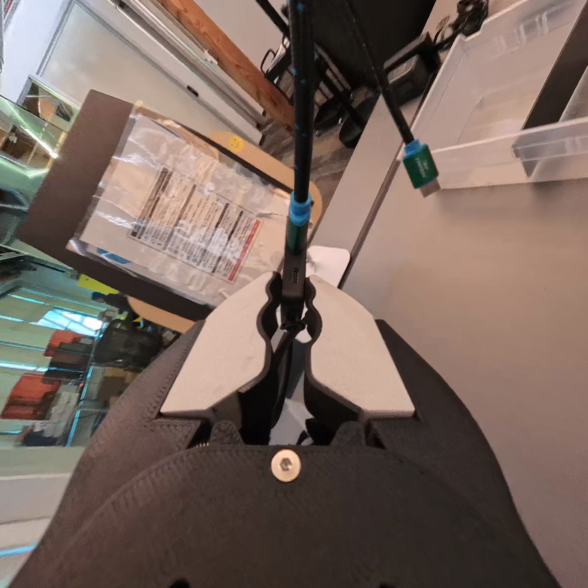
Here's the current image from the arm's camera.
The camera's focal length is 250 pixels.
If I drew a straight line from the thin black switch at 294,288 to the blue collar at 300,212, how long would it be? Measure in cm. Round it. about 4 cm
Which is nearest the camera out of the thin black switch at 294,288 and the framed printed sheet at 190,216? the thin black switch
So how far is the spot at pixel 533,6 from the framed printed sheet at 190,216? Measure in cm. Round it. about 55 cm
Distance, the spot at pixel 32,83 to the spot at pixel 496,341? Measure in cm. Round it. about 443 cm
Camera distance of the spot at pixel 113,409? Measure in cm. Round it. about 6 cm
From the camera, how far is the spot at pixel 467,417? Measure in cm. Round it. about 6 cm
What's the depth to the blue collar at 300,212? Measure in cm. Round it. about 11 cm
In terms of distance from the camera, does the spot at pixel 151,227 exceed the spot at pixel 32,83? no
